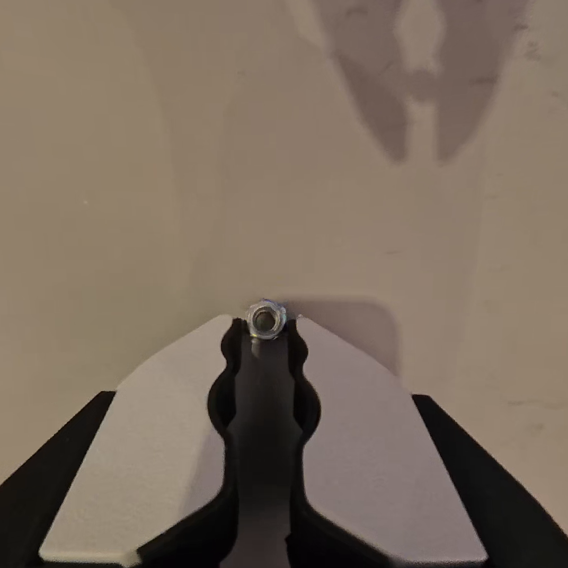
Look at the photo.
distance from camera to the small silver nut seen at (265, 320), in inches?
5.7in.
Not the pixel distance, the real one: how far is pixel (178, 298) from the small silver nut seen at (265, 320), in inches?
1.2in.
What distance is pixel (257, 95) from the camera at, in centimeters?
17.2cm.
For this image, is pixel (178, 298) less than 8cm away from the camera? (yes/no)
No.
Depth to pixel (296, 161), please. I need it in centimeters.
16.6cm.
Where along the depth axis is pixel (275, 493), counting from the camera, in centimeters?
13.0cm.
